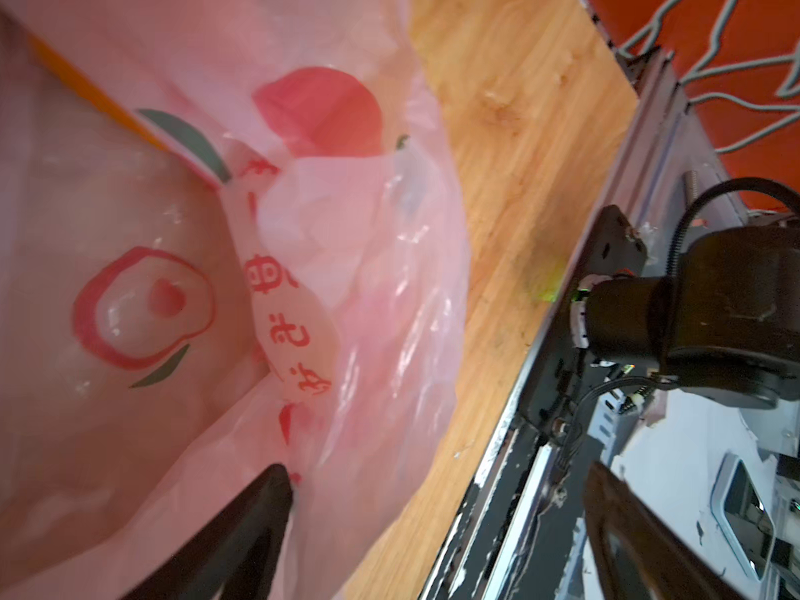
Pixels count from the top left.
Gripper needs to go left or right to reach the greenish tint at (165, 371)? left
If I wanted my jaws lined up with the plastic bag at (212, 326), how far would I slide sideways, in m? left: 0.101 metres
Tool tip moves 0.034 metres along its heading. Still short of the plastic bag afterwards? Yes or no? yes
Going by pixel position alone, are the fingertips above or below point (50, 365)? below
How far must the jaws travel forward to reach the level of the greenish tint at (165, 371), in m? 0.053 metres
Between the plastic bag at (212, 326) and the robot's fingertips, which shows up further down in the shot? the robot's fingertips
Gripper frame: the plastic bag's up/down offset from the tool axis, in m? up: 0.005 metres
